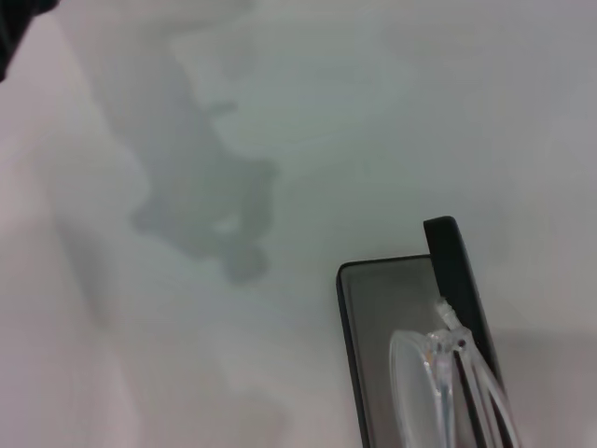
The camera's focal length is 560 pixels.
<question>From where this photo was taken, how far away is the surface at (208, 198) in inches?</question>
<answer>14.9 inches</answer>
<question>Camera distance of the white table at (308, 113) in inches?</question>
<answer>16.3 inches</answer>
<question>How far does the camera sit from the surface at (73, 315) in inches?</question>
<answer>13.3 inches</answer>
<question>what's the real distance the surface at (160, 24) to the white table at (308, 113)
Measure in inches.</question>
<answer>5.3 inches</answer>
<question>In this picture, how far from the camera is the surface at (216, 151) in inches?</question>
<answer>15.6 inches</answer>
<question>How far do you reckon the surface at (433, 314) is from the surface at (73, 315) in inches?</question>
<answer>8.5 inches</answer>
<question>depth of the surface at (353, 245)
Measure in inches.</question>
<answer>14.7 inches</answer>
